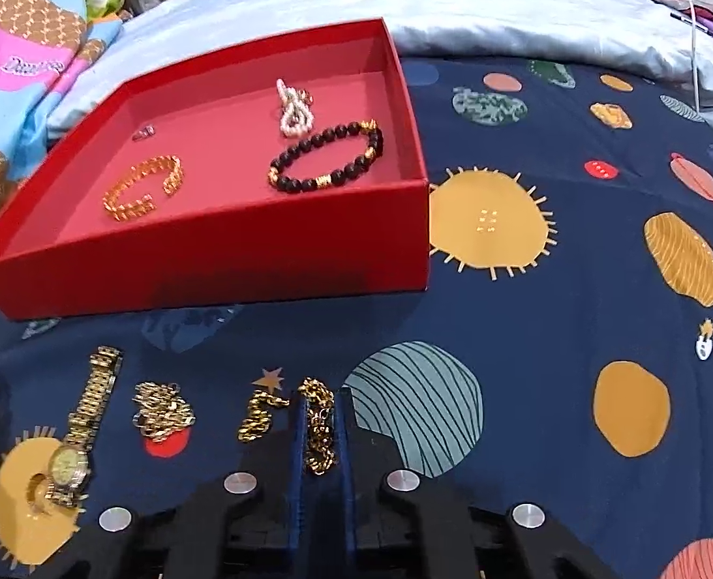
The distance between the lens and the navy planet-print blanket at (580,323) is 13.8 centimetres.
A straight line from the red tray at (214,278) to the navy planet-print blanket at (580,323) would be 14.2 centimetres long.
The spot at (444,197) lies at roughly 19.0 centimetres from the camera.
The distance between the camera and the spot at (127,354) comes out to 15.5 centimetres.
